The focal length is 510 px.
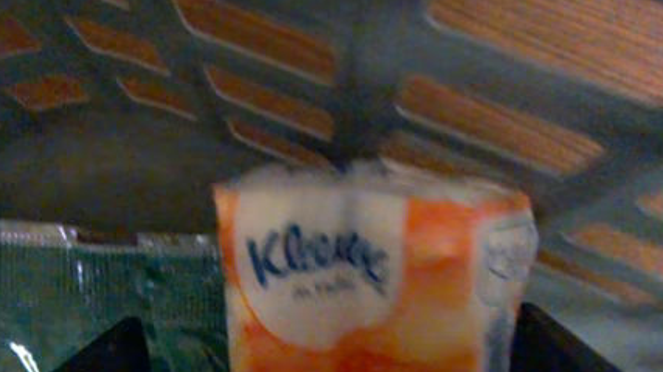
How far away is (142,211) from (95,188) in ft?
0.046

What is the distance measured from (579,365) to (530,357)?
10mm

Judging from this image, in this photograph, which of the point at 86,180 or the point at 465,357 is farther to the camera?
the point at 86,180

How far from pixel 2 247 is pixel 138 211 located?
0.109 ft

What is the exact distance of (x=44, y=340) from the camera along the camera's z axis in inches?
4.76

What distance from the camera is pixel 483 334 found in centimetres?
7.9

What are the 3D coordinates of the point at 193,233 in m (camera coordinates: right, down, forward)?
(-0.036, 0.012, 0.130)

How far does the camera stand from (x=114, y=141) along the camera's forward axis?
0.130m

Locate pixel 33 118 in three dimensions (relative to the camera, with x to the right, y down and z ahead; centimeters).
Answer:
(-7.8, -1.8, 12.8)

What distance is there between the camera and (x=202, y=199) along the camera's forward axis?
13.1cm

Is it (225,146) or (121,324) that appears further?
(225,146)

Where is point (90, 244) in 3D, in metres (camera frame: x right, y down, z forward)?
(-0.061, 0.015, 0.126)

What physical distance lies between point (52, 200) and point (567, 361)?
12.5 centimetres

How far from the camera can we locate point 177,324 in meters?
0.123

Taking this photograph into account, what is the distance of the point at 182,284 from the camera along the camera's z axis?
4.91 inches

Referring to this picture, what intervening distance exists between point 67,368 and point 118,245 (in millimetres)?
58

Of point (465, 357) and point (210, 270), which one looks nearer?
point (465, 357)

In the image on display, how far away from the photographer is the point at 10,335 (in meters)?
0.120

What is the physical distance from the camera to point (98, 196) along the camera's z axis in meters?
0.131

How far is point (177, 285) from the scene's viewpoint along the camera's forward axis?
125mm

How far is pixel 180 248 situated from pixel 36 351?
0.137 ft
